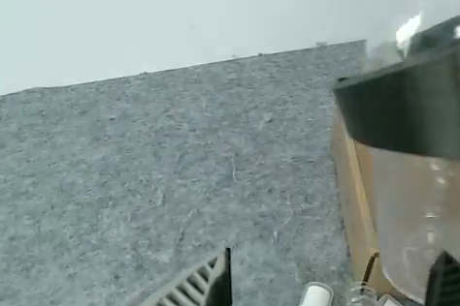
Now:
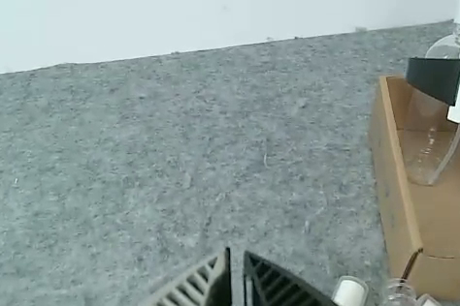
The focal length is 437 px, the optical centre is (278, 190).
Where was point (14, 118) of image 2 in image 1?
out of view
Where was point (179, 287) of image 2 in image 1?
on the gripper
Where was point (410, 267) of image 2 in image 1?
[370, 270]
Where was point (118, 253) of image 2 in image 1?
[95, 272]
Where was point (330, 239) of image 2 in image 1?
[297, 247]
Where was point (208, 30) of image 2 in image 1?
[174, 50]
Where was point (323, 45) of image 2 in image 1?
[287, 61]
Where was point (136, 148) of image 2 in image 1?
[108, 169]
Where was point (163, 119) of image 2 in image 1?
[134, 139]
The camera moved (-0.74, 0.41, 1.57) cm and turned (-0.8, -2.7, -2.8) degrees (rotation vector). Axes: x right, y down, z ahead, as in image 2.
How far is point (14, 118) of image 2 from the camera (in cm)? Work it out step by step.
In image 1: out of view, so can't triangulate
Depth by eye ≈ 34.3 cm
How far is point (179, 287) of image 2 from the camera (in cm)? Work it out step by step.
In image 1: it moves with the camera, so can't triangulate
Depth by eye ≈ 11.2 cm
